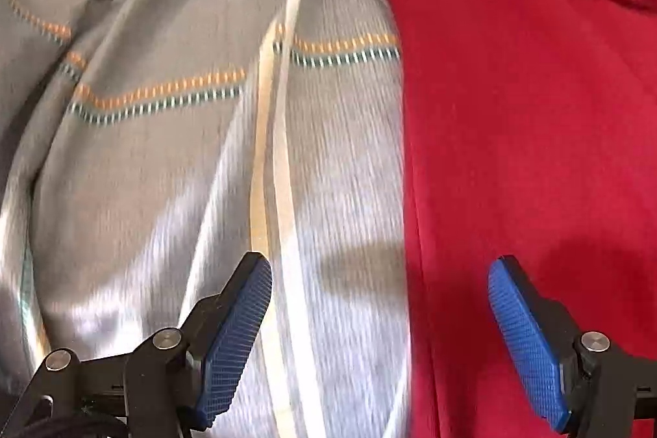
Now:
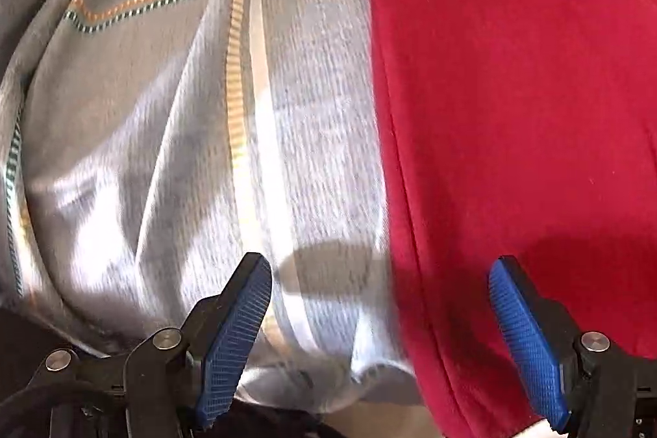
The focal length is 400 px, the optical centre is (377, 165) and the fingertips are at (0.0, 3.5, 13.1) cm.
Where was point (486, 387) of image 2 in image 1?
out of view
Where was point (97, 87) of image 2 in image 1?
[108, 198]
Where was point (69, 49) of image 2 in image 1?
[76, 146]
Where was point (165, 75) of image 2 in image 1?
[184, 201]
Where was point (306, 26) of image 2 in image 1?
[333, 156]
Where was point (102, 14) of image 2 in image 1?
[110, 103]
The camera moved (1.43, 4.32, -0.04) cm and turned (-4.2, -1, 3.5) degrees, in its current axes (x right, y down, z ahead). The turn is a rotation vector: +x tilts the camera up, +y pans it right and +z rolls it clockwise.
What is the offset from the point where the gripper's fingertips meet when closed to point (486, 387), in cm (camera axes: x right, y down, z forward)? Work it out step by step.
Same point in image 1: out of view, so can't triangulate
Depth by eye ≈ 11.6 cm
Right of the camera ≈ 3.6 cm
Down from the camera ≈ 7.4 cm
From the fingertips = (right, down, depth) − fingertips = (3.6, 7.4, 11.6) − (0.0, 3.5, 13.1) = (3.6, 3.9, -1.5) cm
Between the fingers? no
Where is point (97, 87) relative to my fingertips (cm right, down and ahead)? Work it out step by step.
Same point in image 1: (108, 198)
Lens distortion: too large to triangulate
Depth by eye ≈ 13.8 cm
Right of the camera ≈ -12.0 cm
Down from the camera ≈ -3.3 cm
From the fingertips = (right, down, depth) − fingertips = (-12.0, -3.3, 13.8) − (0.0, 3.5, 13.1) = (-12.0, -6.8, 0.7) cm
Between the fingers? no
